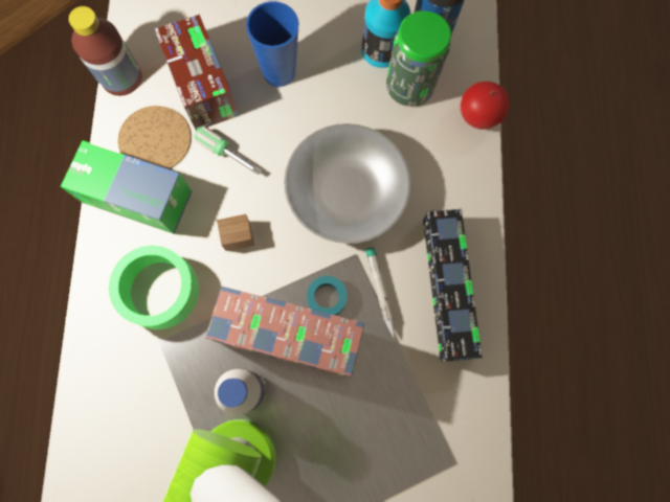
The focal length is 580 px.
What's the camera depth reading for the box @ (x=196, y=72)?
74.0 cm.

am i right that the surface at (x=583, y=0) is further from camera than the bottle @ (x=105, y=52)
yes

Now find how far the screwdriver @ (x=220, y=146) is from the surface at (x=593, y=294).
I'd say 124.5 cm.

At what distance from the camera does the surface at (x=593, y=294) appear?
Approximately 161.6 cm.

How far does the camera sit from the surface at (x=295, y=163)?
Roughly 76.1 cm.

Is the screwdriver @ (x=220, y=146) nearer than 50 cm to the camera or not?
no

